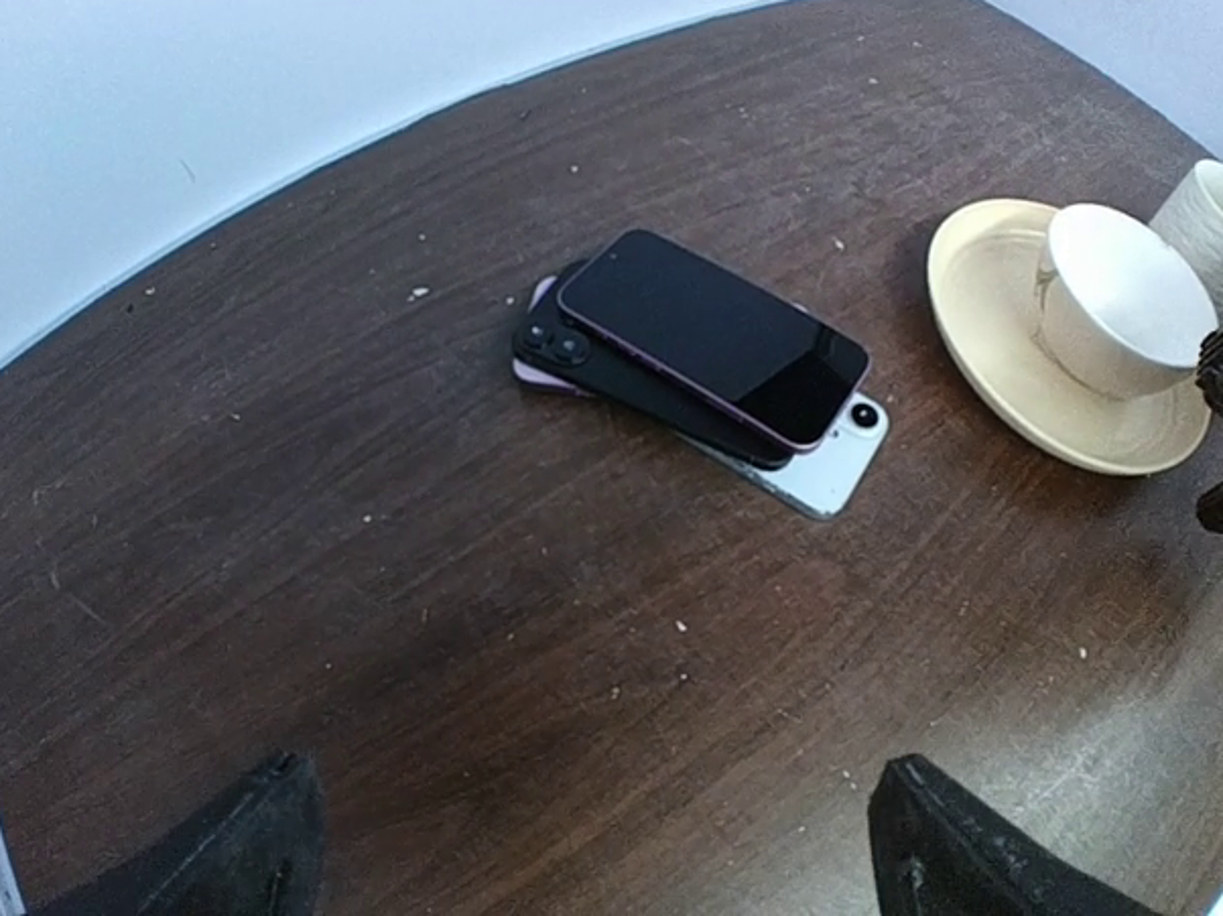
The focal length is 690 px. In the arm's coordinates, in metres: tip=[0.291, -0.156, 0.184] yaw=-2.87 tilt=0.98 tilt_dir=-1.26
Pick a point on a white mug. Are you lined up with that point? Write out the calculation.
White mug: at (1130, 315)
Going straight down, the gripper lands at: (621, 819)
Offset right in the picture ≈ 0.285 m
Offset up in the picture ≈ 0.214 m
Picture right, in the arm's axes = (cos(yaw), sin(yaw)) = (cos(-2.87), sin(-2.87)) = (-0.963, -0.268)
Picture up, in the arm's axes = (-sin(yaw), cos(yaw)) = (0.268, -0.963)
Move = offset right · picture right + offset up · picture up = 0.285 · (-0.963, -0.268) + 0.214 · (0.268, -0.963) = (-0.217, -0.282) m
Target = tip + move = (0.291, -0.156) + (-0.217, -0.282) = (0.074, -0.438) m
Length of the move = √((-0.217)² + (-0.282)²) = 0.356 m
Lined up (within 0.02 m)? 0.356 ≥ 0.02, so no
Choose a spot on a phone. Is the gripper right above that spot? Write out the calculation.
Phone: at (760, 358)
Going straight down, the gripper lands at: (621, 819)
Offset right in the picture ≈ 0.067 m
Offset up in the picture ≈ 0.195 m
Picture right, in the arm's axes = (cos(yaw), sin(yaw)) = (cos(-2.87), sin(-2.87)) = (-0.963, -0.268)
Picture up, in the arm's axes = (-sin(yaw), cos(yaw)) = (0.268, -0.963)
Move = offset right · picture right + offset up · picture up = 0.067 · (-0.963, -0.268) + 0.195 · (0.268, -0.963) = (-0.012, -0.206) m
Target = tip + move = (0.291, -0.156) + (-0.012, -0.206) = (0.279, -0.362) m
Length of the move = √((-0.012)² + (-0.206)²) = 0.206 m
Lined up (within 0.02 m)? 0.206 ≥ 0.02, so no
